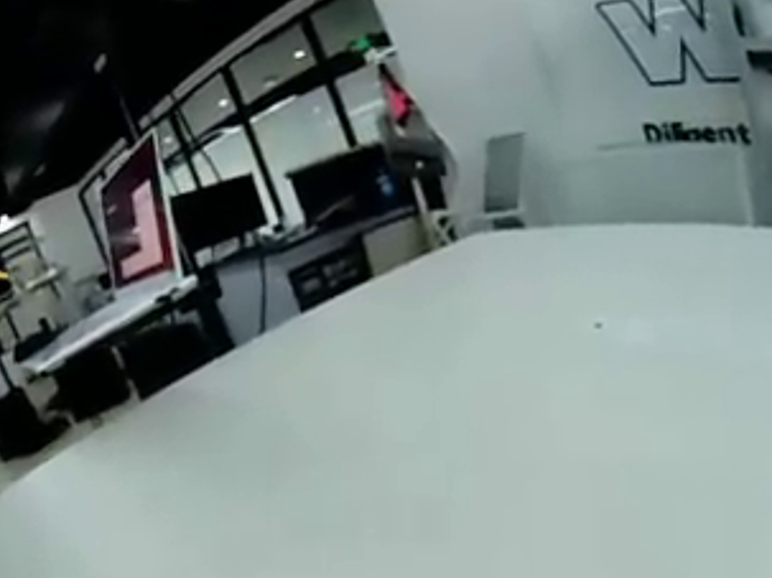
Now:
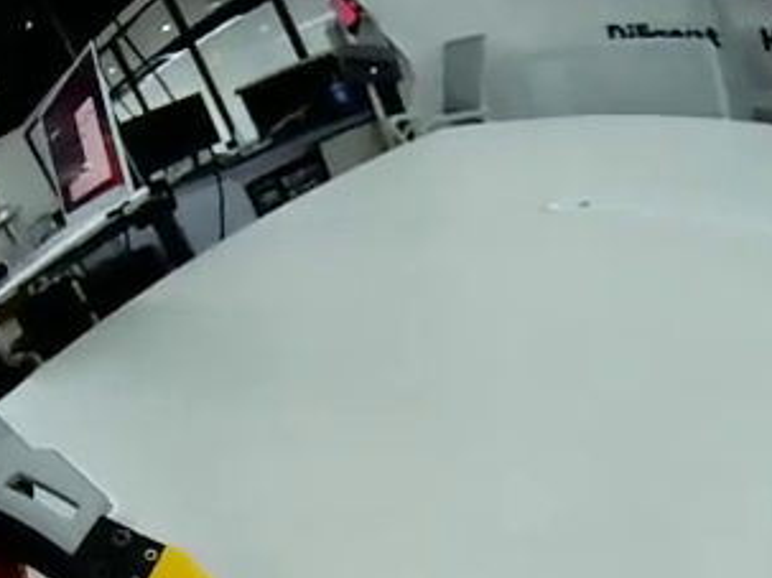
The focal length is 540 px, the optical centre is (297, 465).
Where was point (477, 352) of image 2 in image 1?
[480, 473]
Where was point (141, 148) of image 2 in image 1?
[190, 226]
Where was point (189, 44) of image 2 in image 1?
[244, 121]
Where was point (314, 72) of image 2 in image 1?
[362, 162]
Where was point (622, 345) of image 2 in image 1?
[612, 471]
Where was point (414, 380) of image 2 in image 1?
[420, 496]
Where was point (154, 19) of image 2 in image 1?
[212, 93]
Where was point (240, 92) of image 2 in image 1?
[290, 175]
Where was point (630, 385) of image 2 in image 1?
[613, 510]
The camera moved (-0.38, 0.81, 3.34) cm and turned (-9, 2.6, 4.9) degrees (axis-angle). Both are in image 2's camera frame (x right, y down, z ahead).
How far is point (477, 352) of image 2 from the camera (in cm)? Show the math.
Same point in image 1: (480, 473)
Lens distortion: too large to triangulate
Depth ≈ 26.4 cm
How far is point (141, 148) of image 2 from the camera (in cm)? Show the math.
Same point in image 1: (190, 226)
Lens distortion: too large to triangulate
Depth ≈ 226.0 cm
